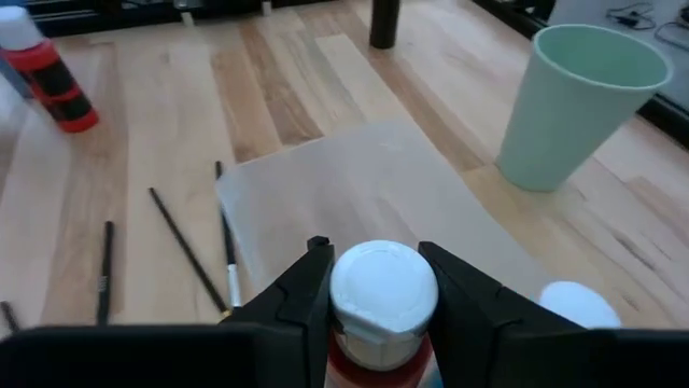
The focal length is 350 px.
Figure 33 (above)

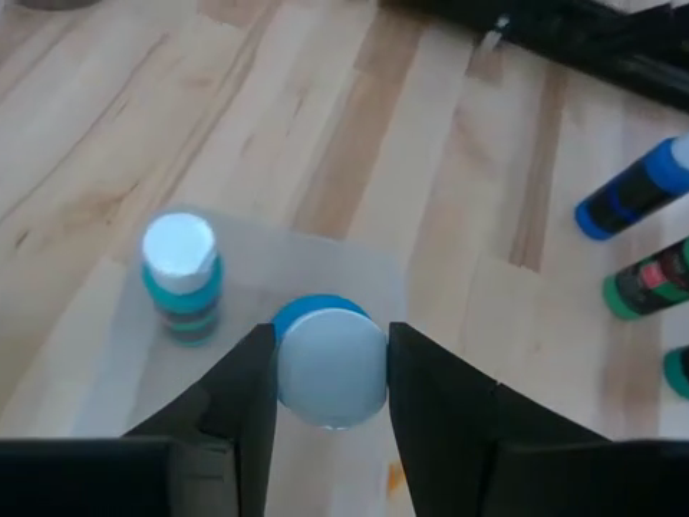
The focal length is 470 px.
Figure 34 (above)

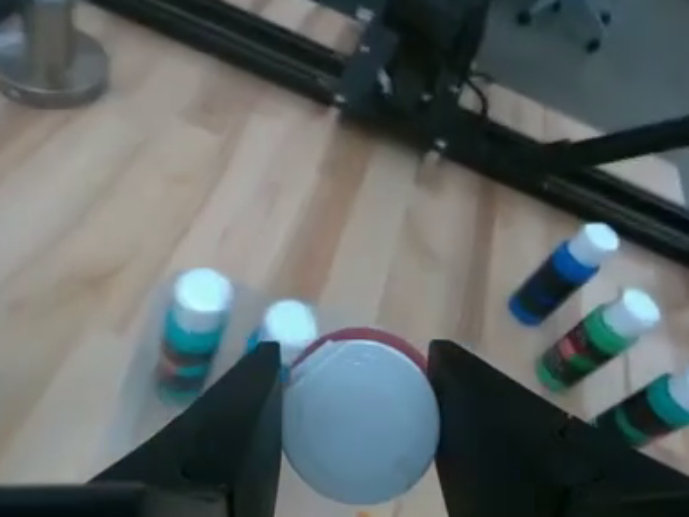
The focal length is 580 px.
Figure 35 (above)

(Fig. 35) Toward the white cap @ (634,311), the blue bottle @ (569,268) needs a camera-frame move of 2.1 cm to the right, 2.8 cm down and 5.0 cm back.
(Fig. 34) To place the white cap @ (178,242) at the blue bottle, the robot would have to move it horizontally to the right in the image.
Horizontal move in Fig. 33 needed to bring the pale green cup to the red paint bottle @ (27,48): left.
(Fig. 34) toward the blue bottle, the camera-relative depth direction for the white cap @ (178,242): farther
